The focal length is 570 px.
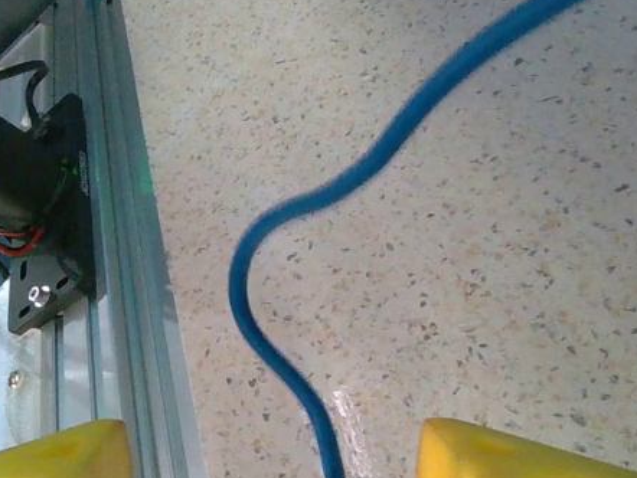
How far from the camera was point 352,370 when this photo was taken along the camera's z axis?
0.215 m

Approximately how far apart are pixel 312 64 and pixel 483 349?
0.184 meters

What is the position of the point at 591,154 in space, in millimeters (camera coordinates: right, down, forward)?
(95, -29, 206)

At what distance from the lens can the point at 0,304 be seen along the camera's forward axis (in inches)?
14.51

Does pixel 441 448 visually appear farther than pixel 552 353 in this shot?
No

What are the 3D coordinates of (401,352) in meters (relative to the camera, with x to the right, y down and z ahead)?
(0.030, 0.041, 0.209)

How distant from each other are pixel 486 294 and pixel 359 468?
0.075 m

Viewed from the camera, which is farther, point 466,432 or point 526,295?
point 526,295

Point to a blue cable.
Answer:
(244, 292)

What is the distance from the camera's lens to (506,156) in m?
0.222

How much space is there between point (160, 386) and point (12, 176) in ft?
0.544

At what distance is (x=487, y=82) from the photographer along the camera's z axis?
24.2 centimetres

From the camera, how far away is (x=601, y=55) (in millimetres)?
221

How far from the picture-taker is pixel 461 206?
0.223 m

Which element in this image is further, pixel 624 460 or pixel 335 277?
pixel 335 277

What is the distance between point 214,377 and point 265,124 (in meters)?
0.138

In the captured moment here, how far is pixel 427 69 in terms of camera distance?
10.35 inches

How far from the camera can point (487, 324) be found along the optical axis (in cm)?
19.7
